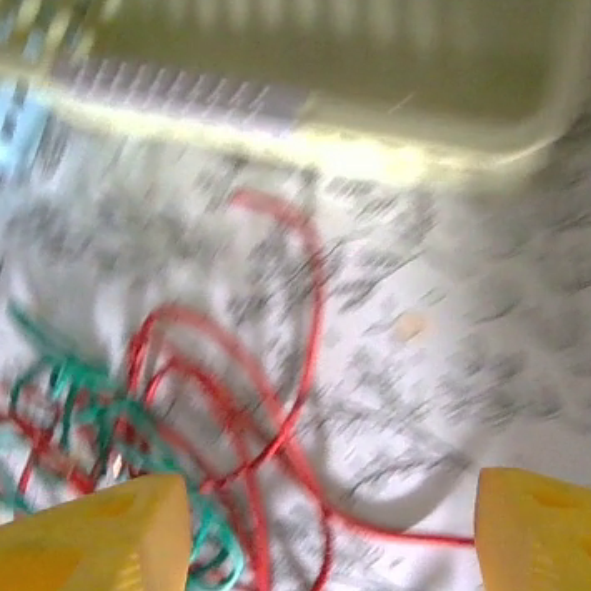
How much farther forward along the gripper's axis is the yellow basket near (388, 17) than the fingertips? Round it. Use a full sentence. The approach-axis offset between the TCP and the yellow basket near (388, 17) is 20cm.
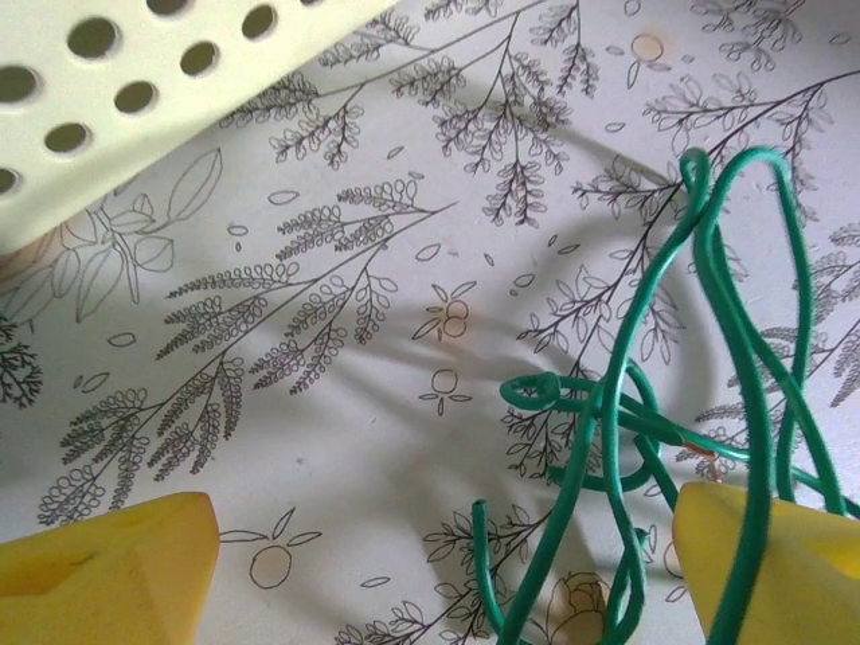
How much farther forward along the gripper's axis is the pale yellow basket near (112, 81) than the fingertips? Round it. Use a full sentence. The approach-axis offset between the TCP and the pale yellow basket near (112, 81) is 3cm.
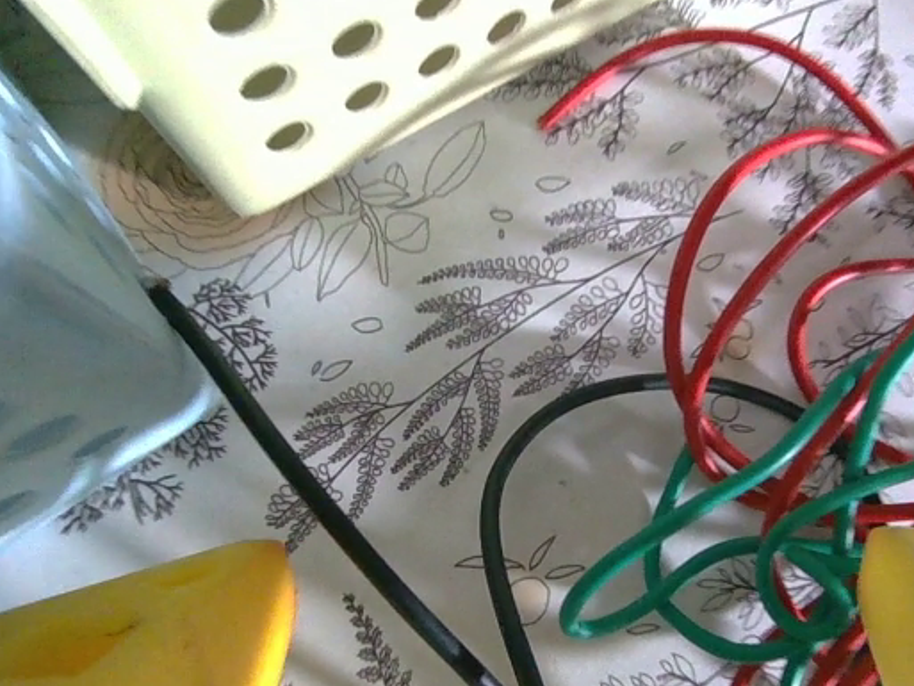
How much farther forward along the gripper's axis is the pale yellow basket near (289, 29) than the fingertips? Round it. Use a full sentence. The approach-axis offset between the TCP and the pale yellow basket near (289, 29) is 3cm.
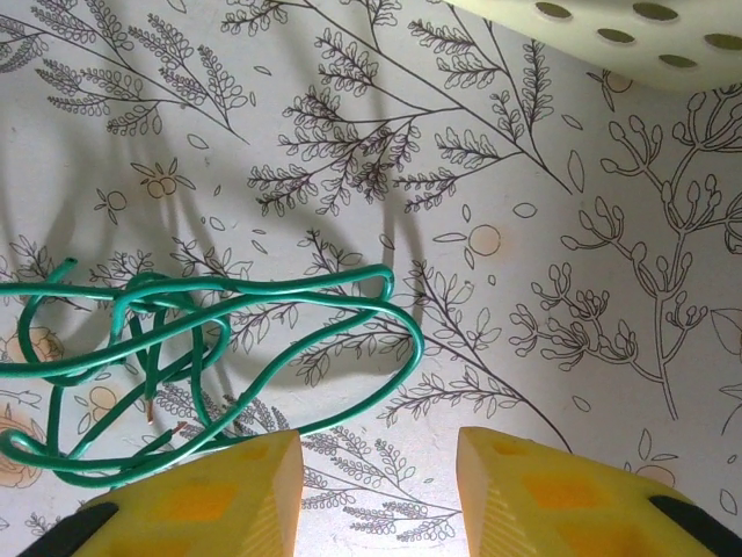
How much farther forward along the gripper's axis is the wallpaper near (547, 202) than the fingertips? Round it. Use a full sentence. The approach-axis offset between the TCP and the wallpaper near (547, 202) is 5cm.
